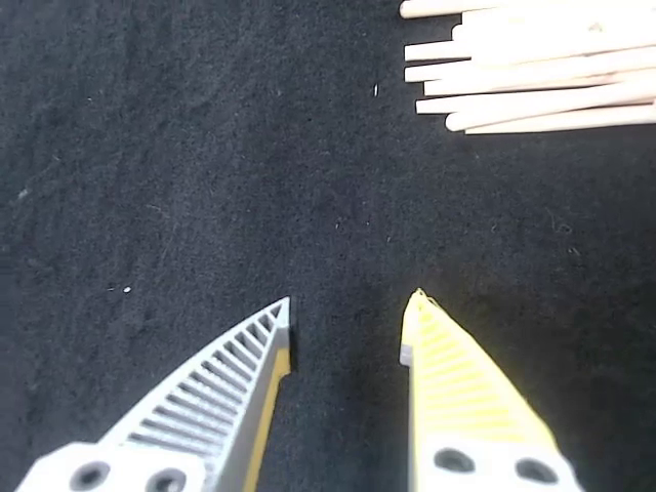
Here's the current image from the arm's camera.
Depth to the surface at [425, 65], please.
Looks like 16.1 cm.
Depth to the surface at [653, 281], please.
Looks like 13.4 cm.
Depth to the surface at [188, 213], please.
Looks like 16.9 cm.
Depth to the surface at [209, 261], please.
Looks like 16.3 cm.
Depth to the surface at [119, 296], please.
Looks like 16.7 cm.
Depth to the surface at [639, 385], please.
Looks like 13.0 cm.
